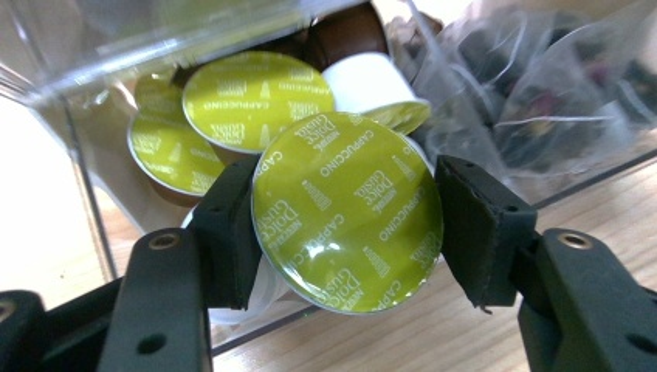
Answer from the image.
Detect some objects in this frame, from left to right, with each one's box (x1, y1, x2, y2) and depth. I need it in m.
- brown coffee capsule: [304, 2, 389, 71], 0.150 m
- clear plastic bag: [493, 2, 654, 177], 0.131 m

